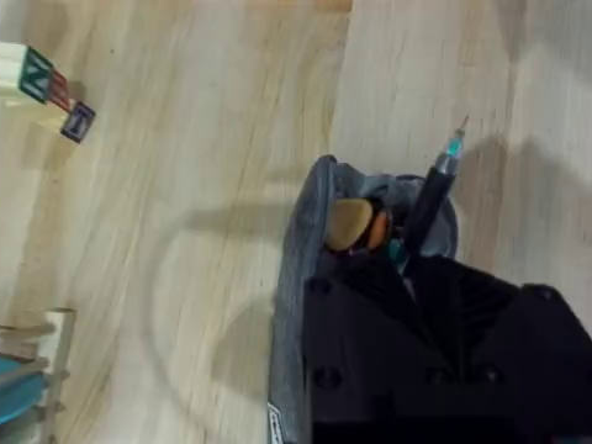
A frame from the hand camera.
Let me know the depth of the spot at pixel [8, 312].
a) 19.7 cm b) 35.4 cm
=> b
In this picture, how far from the camera is the spot at pixel [310, 144]?
a) 55.7 cm b) 35.8 cm
=> b
Report the point-to-point distance between the spot at pixel [310, 144] and the spot at pixel [174, 344].
a) 10.3 cm b) 34.3 cm c) 62.6 cm d) 18.8 cm
=> d
How much is the distance from the spot at pixel [574, 205] to the spot at pixel [181, 51]?
a) 33.3 cm b) 15.4 cm c) 7.1 cm d) 3.3 cm
=> a
What is the direct line distance between the spot at pixel [500, 181] and the spot at pixel [8, 312]?
a) 21.8 cm b) 132.6 cm c) 72.7 cm d) 39.8 cm
=> d
Give me the depth of the spot at pixel [408, 45].
a) 59.3 cm b) 36.4 cm c) 22.3 cm
=> b
Could you estimate how far the spot at pixel [500, 181] is from the camera?
a) 64.6 cm b) 34.6 cm
=> b
